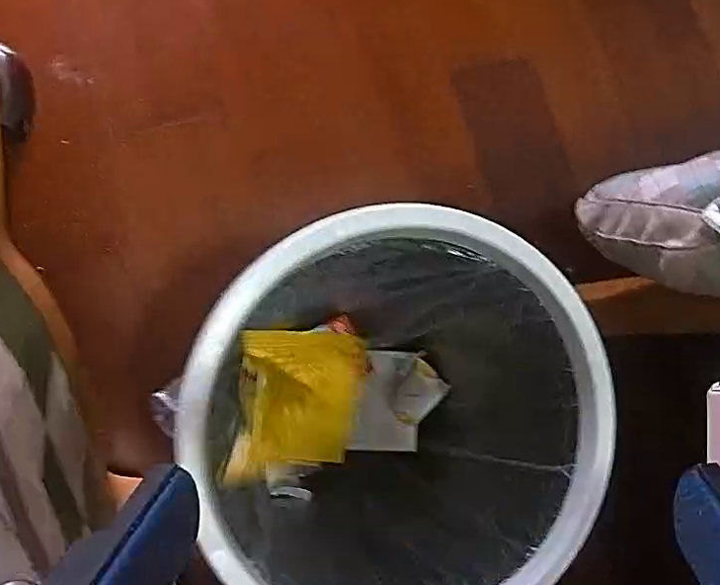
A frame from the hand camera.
**From where the camera stands, is pixel (711, 519) or pixel (116, 497) closer?**
Pixel (711, 519).

**Pixel (187, 401) closer than 0.65 metres to the lens? Yes or no?**
Yes.

**Can you see whether pixel (210, 7) or pixel (455, 280) is farther from the camera?**
Pixel (210, 7).

**Which object has the greater depth, pixel (453, 319) or pixel (98, 186)?**
Pixel (98, 186).

**What's the distance between pixel (210, 7) and pixel (453, 319)? I need it in m.**
0.410 metres.

